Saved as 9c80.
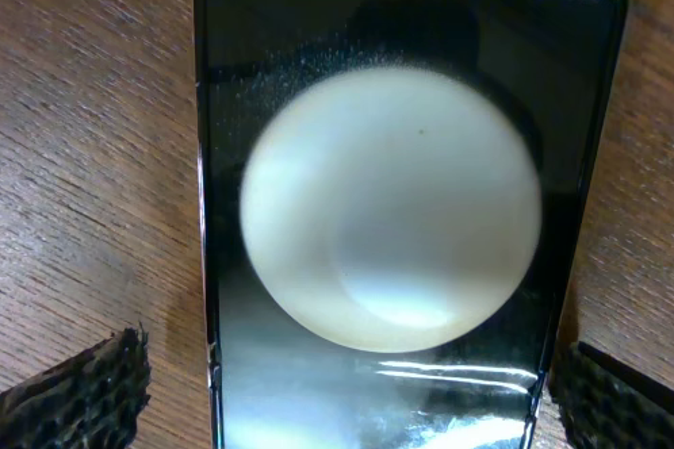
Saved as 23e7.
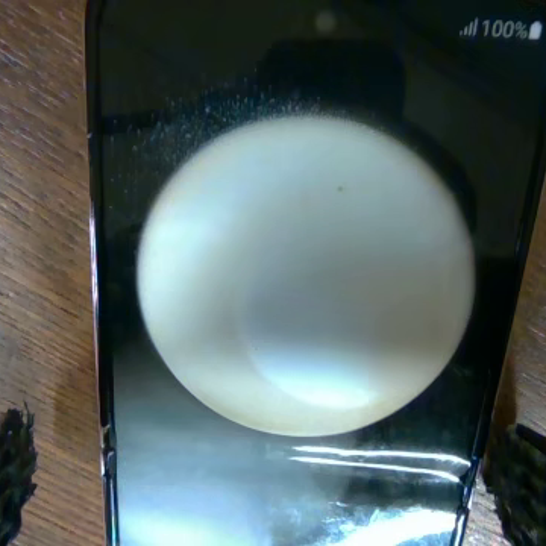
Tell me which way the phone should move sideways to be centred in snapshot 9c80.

Left

